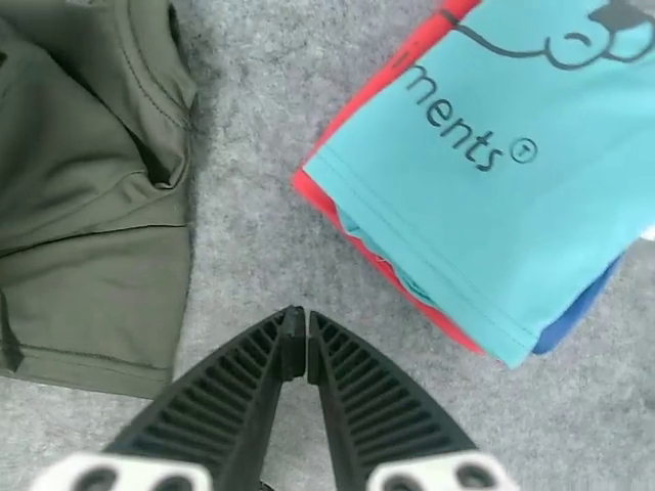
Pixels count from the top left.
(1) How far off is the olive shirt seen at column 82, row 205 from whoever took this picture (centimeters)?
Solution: 24.6 centimeters
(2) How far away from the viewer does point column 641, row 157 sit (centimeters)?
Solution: 20.3 centimeters
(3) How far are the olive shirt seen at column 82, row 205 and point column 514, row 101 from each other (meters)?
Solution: 0.225 meters
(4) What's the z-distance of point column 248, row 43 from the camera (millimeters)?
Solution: 258 millimeters
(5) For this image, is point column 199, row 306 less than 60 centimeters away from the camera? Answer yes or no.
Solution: yes
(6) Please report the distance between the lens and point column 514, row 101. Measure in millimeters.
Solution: 216 millimeters
